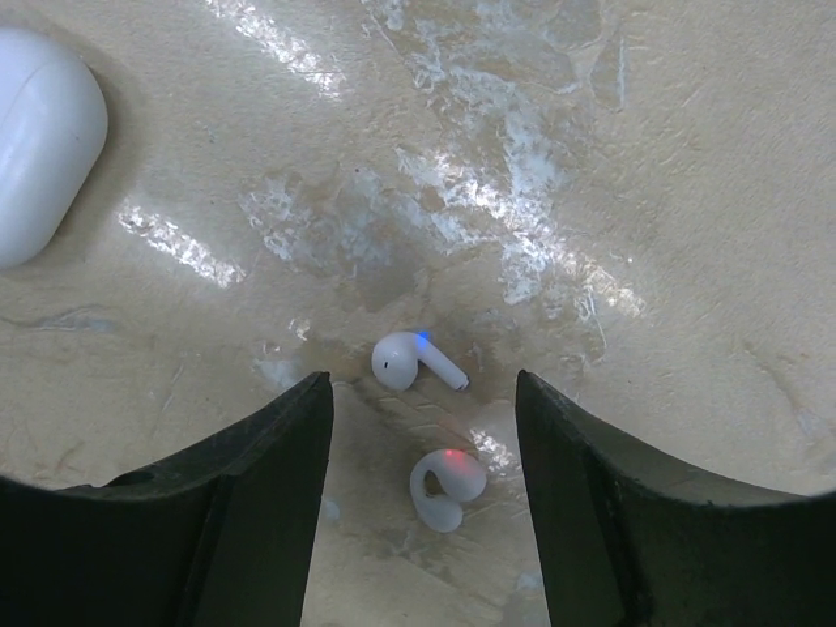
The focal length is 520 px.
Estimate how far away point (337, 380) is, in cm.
16.8
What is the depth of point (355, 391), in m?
0.169
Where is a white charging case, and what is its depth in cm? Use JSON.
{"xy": [54, 110], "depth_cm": 13.0}
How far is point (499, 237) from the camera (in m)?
0.161
